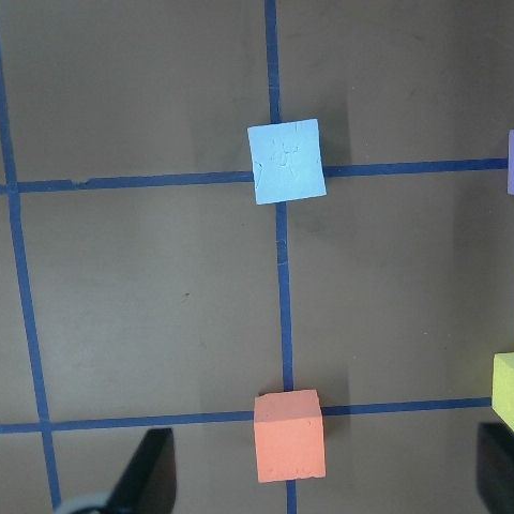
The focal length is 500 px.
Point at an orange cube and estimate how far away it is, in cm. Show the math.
Location: (289, 434)
Opposite edges: (285, 392), (293, 480)
Size in pixels = √((293 − 285)² + (480 − 392)²) = 88 px
Real size ≈ 7.9 cm
Distance = focal length × real size ÷ size in pixels = 500 × 7.9 ÷ 88 = 44.9 cm
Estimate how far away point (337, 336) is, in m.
0.49
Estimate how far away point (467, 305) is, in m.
0.49
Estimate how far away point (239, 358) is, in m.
0.49
